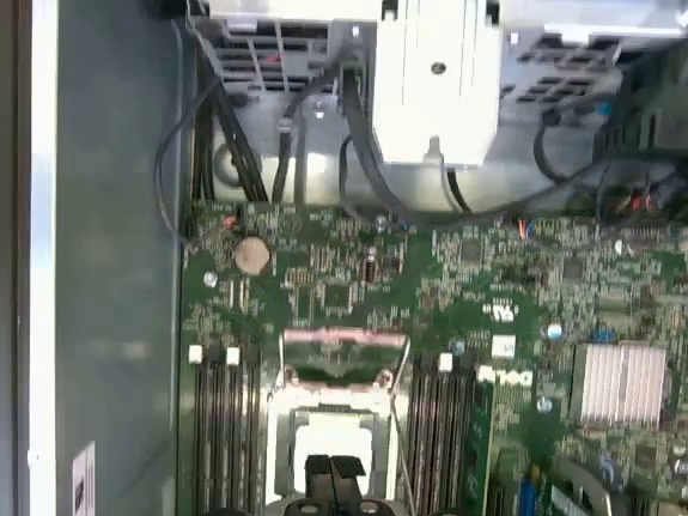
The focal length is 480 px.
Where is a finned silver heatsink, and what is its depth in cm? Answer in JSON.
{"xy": [618, 377], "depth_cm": 26.5}
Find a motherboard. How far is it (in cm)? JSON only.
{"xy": [498, 364], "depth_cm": 27.6}
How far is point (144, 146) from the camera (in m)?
0.213
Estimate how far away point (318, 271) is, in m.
0.274
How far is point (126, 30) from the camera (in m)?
0.186
